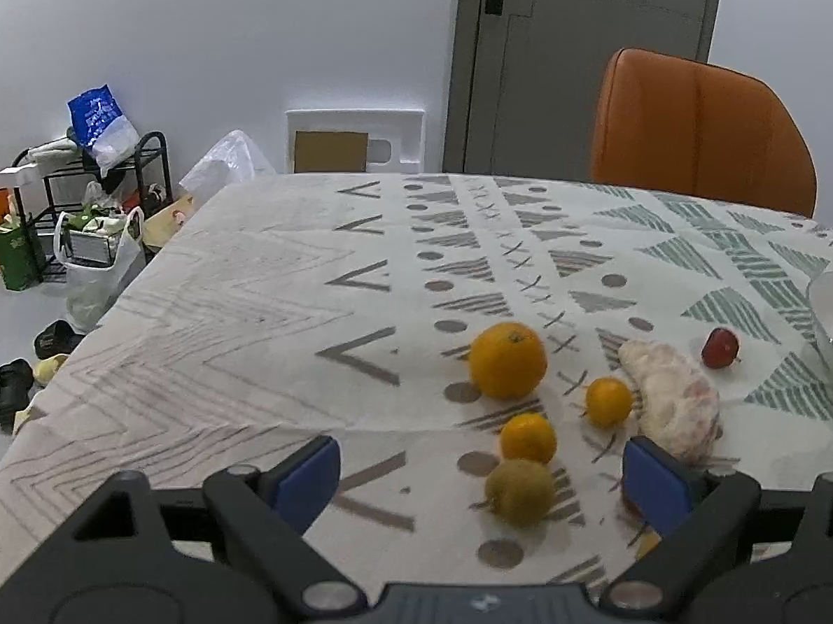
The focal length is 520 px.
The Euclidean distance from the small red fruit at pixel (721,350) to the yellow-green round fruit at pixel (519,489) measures 0.170m.
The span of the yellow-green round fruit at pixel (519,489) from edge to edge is 0.027m.
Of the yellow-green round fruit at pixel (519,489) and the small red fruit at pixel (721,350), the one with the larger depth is the small red fruit.
